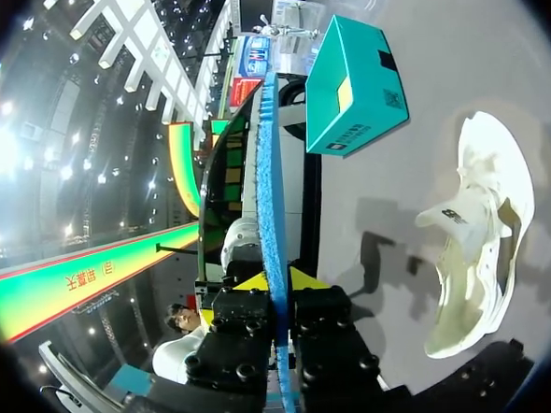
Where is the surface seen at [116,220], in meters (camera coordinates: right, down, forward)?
(-4.464, 0.439, 4.218)

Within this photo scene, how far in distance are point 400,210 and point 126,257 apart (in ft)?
21.11

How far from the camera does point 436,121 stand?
236mm

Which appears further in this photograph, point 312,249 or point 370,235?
point 312,249

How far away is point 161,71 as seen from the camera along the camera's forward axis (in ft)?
14.51

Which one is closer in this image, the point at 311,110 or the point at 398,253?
the point at 398,253

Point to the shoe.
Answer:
[483,235]

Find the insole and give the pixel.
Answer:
[267, 169]

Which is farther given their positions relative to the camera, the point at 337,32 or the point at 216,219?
the point at 216,219

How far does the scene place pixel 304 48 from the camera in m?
3.62

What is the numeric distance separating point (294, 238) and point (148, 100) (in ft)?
19.32

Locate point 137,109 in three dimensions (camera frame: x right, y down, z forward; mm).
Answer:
(-4047, -2738, 4213)

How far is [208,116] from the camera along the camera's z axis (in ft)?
20.01

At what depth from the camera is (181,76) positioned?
17.615ft

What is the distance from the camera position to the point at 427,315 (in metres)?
0.24

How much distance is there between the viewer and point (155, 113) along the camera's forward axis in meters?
5.03

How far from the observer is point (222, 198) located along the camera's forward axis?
260.3cm

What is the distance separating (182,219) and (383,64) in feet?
23.11

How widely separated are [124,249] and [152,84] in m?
5.08
